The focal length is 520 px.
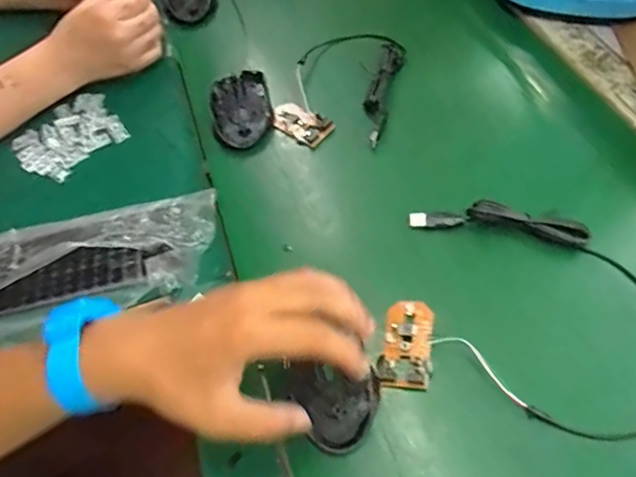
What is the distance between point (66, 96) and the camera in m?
0.602

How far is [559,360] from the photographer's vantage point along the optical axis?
410 millimetres

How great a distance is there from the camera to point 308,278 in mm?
322

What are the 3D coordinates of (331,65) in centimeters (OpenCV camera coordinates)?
(1.6, -20.3, 60.7)

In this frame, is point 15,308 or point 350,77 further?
point 350,77

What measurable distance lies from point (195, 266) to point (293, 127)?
187mm

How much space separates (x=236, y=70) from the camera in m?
0.601

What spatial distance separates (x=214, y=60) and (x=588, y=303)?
1.560 ft

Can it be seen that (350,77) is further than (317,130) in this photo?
Yes

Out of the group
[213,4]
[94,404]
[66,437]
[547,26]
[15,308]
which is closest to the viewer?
[94,404]

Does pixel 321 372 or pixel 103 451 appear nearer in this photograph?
pixel 321 372

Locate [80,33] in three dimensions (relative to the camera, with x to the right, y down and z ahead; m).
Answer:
(-0.249, -0.216, 0.563)

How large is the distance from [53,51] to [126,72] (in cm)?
7.3

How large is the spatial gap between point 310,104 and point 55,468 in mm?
825

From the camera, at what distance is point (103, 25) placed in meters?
0.562

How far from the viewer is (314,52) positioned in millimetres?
604

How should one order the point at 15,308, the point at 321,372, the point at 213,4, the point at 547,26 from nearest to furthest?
1. the point at 321,372
2. the point at 15,308
3. the point at 547,26
4. the point at 213,4

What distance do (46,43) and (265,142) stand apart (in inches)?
10.22

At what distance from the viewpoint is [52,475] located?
96.5 centimetres

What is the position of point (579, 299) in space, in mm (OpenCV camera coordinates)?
(214, 50, 408)

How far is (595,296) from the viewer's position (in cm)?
40.0

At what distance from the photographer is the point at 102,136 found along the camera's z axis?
56.6 centimetres
